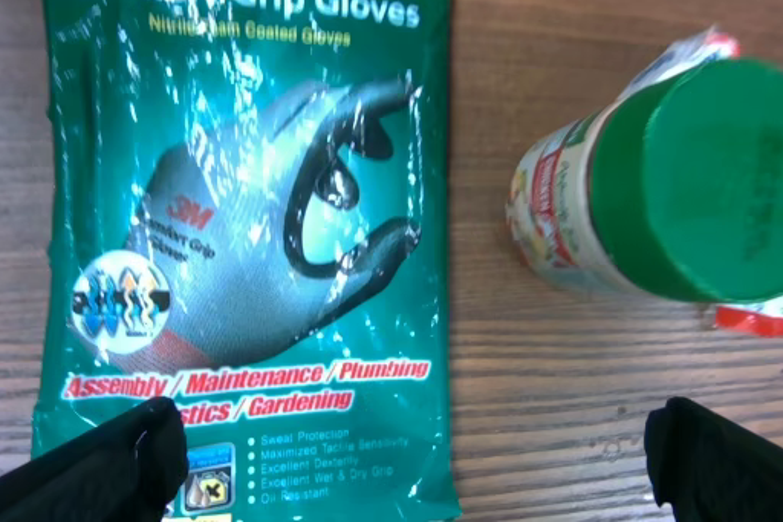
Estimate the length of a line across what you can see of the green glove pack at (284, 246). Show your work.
Real span: about 12.8 cm
Opposite edges: (51, 246), (445, 246)
Span in the image = 445 - 51 = 394 px
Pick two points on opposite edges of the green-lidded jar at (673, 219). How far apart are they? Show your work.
Real span: about 5.8 cm
Opposite edges: (673, 78), (673, 299)
Span in the image = 299 - 78 = 221 px
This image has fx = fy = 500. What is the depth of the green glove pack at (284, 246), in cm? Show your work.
Distance = focal length * real span / span in the image = 500 * 12.8 / 394 = 16.2 cm
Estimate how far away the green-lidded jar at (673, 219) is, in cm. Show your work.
Distance = focal length * real span / span in the image = 500 * 5.8 / 221 = 13.1 cm
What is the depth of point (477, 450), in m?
0.198
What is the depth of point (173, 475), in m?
0.092
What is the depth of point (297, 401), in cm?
16.6
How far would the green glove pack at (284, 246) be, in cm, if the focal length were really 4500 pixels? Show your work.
Distance = focal length * real span / span in the image = 4500 * 12.8 / 394 = 146.2 cm
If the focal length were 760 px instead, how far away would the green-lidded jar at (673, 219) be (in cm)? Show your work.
Distance = focal length * real span / span in the image = 760 * 5.8 / 221 = 19.9 cm
